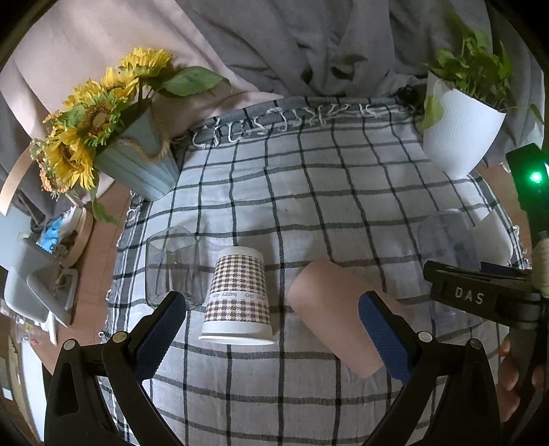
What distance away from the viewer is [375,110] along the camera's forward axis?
1.101 feet

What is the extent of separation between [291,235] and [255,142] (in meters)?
0.218

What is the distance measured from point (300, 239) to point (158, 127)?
0.956 ft

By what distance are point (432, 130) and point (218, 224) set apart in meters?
0.373

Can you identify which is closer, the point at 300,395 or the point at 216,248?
the point at 300,395

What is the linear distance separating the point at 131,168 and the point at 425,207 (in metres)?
0.455

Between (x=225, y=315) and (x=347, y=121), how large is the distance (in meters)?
0.387

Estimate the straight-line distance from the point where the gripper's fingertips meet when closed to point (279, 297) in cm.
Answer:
10.7

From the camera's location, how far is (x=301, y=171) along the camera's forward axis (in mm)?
316

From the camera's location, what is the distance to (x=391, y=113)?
1.076 ft

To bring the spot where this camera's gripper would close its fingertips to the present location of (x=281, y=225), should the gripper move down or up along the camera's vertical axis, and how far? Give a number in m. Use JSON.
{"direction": "up", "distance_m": 0.045}

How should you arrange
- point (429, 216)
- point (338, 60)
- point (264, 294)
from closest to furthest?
1. point (264, 294)
2. point (429, 216)
3. point (338, 60)

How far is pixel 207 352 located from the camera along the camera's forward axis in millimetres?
214

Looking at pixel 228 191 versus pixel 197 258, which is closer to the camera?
pixel 197 258

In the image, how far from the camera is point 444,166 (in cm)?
25.4

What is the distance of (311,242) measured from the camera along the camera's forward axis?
0.839 ft

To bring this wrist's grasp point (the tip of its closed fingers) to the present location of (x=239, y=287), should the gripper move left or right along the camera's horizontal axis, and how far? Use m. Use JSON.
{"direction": "left", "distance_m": 0.029}

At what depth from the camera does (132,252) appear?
12.44 inches

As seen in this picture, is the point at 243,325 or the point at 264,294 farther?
the point at 264,294

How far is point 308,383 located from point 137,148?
0.386 metres

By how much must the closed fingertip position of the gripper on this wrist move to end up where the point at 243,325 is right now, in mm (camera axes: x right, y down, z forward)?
(-23, 42, 32)

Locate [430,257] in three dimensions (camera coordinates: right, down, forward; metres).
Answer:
(0.197, 0.030, 0.207)

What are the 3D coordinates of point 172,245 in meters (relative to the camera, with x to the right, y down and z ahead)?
(-0.143, 0.018, 0.277)

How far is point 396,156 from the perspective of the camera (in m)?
0.292

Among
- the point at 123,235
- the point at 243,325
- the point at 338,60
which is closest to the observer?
the point at 243,325

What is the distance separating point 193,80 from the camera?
251 millimetres

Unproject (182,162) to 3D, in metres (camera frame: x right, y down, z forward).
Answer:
(-0.191, -0.152, 0.405)
